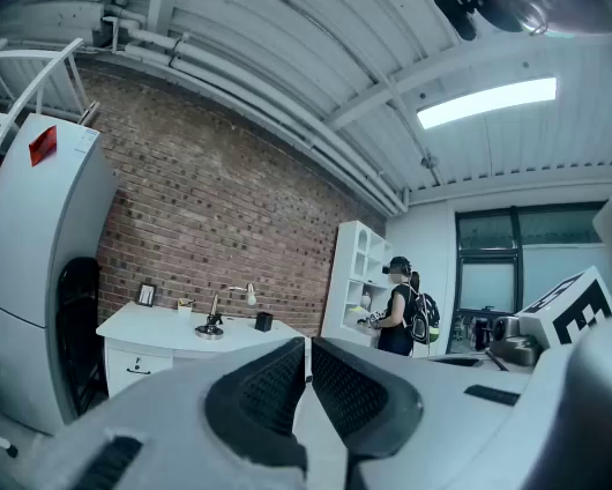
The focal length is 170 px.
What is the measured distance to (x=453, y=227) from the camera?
2162 millimetres

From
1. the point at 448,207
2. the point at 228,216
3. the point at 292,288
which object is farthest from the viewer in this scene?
the point at 448,207

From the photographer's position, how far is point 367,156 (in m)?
2.183

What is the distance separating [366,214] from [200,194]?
89.34 inches

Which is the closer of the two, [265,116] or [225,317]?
[225,317]

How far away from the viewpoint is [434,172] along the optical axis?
6.982 ft

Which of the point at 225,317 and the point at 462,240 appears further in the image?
the point at 462,240

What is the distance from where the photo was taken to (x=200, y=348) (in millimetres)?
646

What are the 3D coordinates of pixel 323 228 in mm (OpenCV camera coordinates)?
(208, -196, 2019)

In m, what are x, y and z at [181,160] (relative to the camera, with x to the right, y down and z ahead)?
(-0.958, -0.670, 1.122)

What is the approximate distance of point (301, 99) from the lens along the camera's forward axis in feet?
5.186

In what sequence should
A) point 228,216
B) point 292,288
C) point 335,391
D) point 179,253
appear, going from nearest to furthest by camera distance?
point 335,391 < point 179,253 < point 228,216 < point 292,288

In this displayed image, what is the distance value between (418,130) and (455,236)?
1574mm

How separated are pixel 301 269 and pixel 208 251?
0.915 metres

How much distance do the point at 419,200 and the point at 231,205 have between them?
2.785 metres

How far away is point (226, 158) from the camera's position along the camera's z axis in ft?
4.456

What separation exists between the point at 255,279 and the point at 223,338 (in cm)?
66.0

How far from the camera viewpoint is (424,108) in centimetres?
104.7

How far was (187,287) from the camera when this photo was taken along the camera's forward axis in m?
1.110

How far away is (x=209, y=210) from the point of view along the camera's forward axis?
1.253 meters

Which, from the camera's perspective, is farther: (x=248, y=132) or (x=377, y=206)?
(x=377, y=206)

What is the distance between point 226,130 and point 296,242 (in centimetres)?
125.7

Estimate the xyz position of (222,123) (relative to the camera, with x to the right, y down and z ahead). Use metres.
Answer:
(-0.756, -1.119, 1.331)
